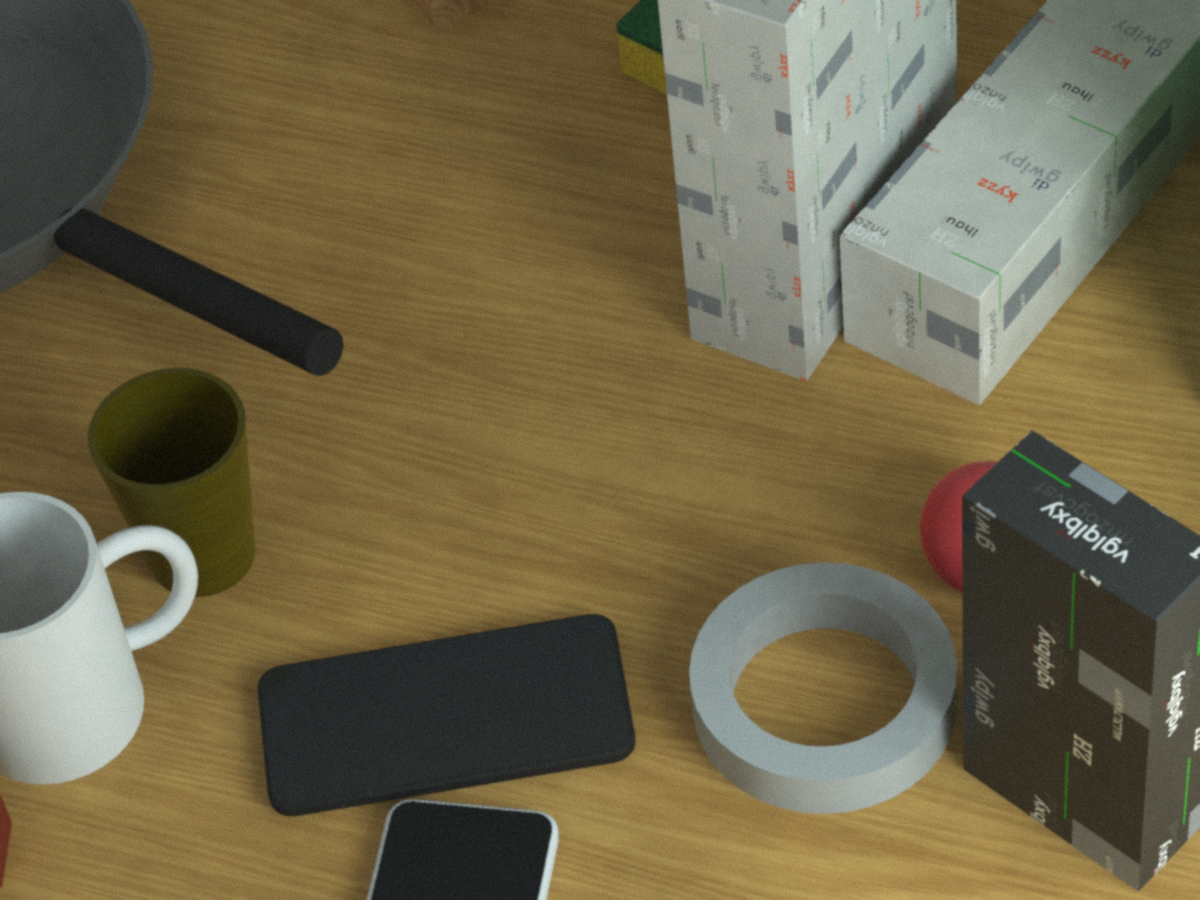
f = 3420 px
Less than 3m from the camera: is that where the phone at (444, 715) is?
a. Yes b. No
a. Yes
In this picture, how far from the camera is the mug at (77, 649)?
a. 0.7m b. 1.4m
b. 1.4m
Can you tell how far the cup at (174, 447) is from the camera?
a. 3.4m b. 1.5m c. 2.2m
b. 1.5m
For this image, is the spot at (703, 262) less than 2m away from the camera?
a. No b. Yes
b. Yes
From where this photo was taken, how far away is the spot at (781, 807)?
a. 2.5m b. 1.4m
b. 1.4m
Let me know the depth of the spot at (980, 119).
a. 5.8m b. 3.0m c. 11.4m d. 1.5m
d. 1.5m
